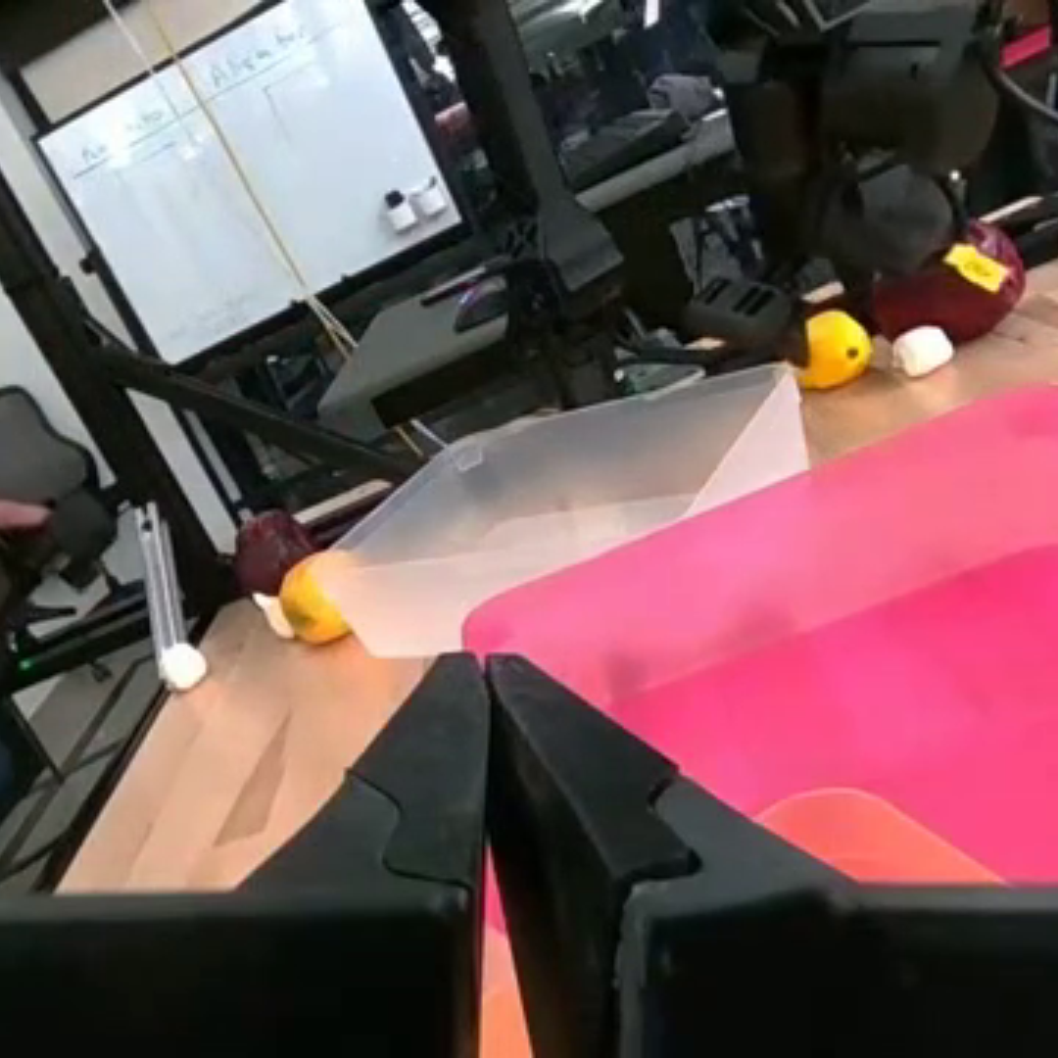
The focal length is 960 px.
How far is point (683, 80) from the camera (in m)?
1.338
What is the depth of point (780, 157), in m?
0.519
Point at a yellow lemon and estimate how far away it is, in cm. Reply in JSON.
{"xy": [836, 336], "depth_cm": 61.8}
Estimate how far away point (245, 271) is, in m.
3.539
